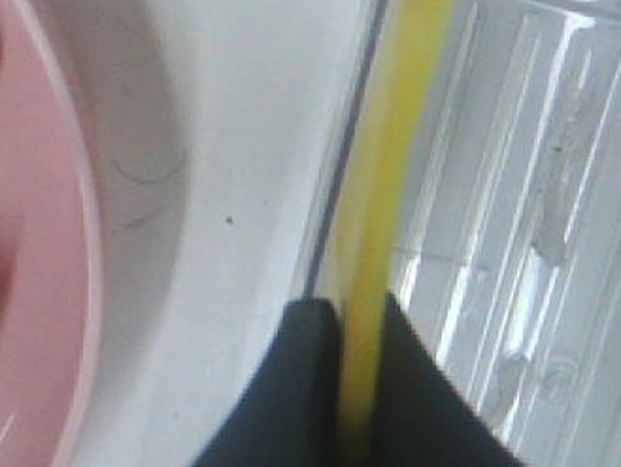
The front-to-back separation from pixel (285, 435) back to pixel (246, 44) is 4 in.
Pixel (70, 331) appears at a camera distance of 7 in.
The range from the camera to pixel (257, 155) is 8 in.
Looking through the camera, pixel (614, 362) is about 9 in away.
